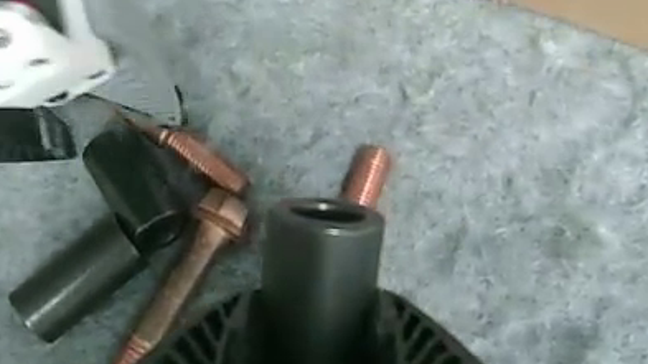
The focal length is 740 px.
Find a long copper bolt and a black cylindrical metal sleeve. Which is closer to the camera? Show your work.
Long copper bolt: pixel (371, 163), depth: about 21.6 cm
Black cylindrical metal sleeve: pixel (312, 310), depth: about 11.6 cm
Depths: 11.6 < 21.6
Answer: black cylindrical metal sleeve
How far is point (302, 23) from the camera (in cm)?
24.5
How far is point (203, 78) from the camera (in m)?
0.24
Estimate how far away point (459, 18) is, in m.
0.24
